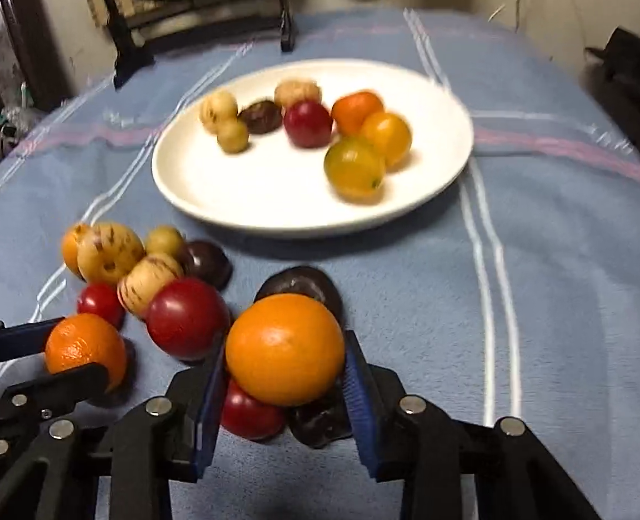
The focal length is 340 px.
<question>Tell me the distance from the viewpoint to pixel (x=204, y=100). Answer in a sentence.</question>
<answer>From the lens, pixel (x=204, y=100) is about 0.281 meters away.</answer>
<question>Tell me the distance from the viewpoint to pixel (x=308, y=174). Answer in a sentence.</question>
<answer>From the lens, pixel (x=308, y=174) is about 0.248 meters away.</answer>
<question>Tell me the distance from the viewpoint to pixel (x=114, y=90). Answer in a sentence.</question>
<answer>From the lens, pixel (x=114, y=90) is about 0.501 meters away.</answer>
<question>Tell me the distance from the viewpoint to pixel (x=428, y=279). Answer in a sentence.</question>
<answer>From the lens, pixel (x=428, y=279) is about 0.182 meters away.</answer>
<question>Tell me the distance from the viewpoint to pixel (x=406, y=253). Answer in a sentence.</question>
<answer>From the lens, pixel (x=406, y=253) is about 0.195 meters away.</answer>
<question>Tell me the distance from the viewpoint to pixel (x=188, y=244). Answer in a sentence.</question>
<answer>From the lens, pixel (x=188, y=244) is about 0.190 meters away.</answer>
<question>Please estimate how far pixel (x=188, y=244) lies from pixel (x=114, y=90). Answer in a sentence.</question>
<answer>The actual distance between pixel (x=188, y=244) and pixel (x=114, y=90) is close to 0.535 meters.</answer>
